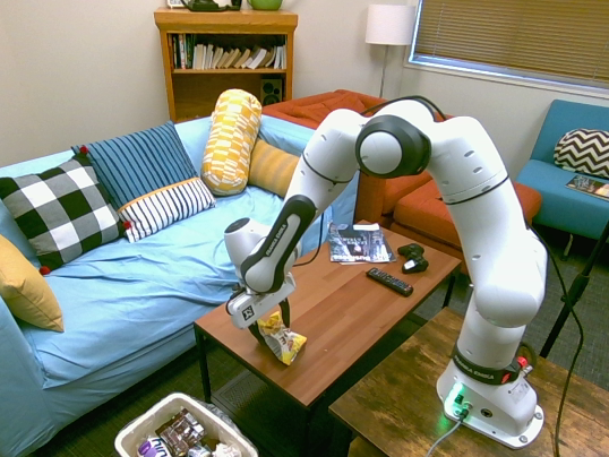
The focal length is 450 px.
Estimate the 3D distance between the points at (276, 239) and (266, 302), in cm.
28.6
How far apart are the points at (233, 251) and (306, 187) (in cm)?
27.1
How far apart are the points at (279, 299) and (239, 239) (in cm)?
22.7
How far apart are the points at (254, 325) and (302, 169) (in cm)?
45.5
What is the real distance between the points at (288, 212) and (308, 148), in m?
0.127
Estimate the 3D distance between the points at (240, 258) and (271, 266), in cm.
13.9
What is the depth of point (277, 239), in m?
0.907
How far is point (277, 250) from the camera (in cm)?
91.9
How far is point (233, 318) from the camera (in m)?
1.114
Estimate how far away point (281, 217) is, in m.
0.888
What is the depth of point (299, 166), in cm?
88.3
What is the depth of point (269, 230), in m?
1.035
